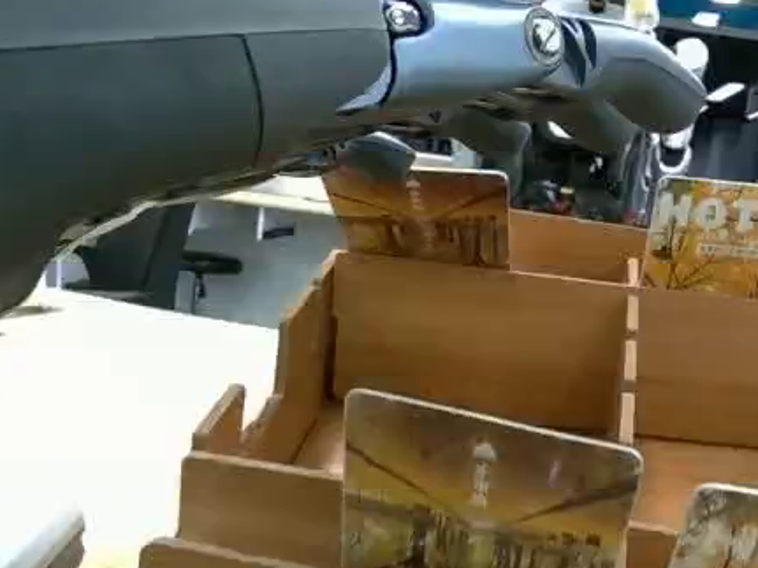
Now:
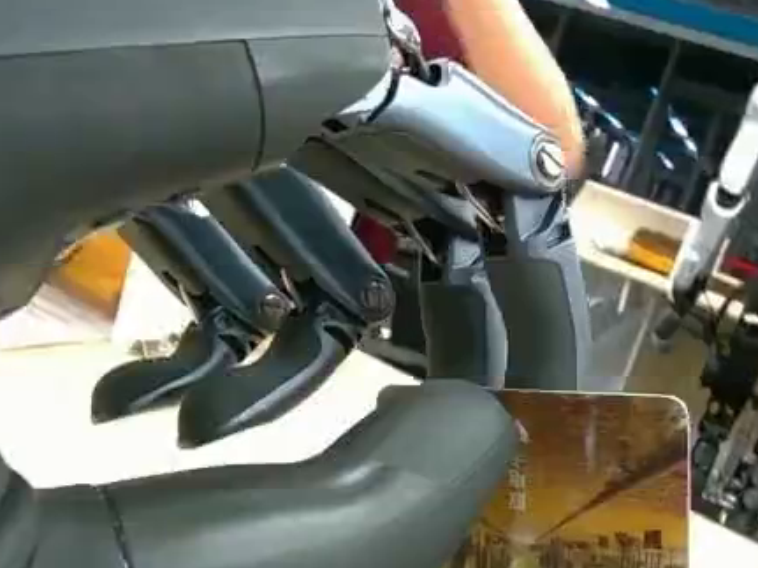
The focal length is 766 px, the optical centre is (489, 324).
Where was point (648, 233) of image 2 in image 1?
hidden
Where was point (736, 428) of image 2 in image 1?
hidden
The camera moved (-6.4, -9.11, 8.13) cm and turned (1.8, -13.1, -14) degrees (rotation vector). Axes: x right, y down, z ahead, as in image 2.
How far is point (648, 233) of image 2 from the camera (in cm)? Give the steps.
Same point in image 1: hidden, so can't triangulate
Estimated depth ≈ 287.6 cm
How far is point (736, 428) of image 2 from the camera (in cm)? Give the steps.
Same point in image 1: hidden, so can't triangulate
Estimated depth ≈ 216.7 cm
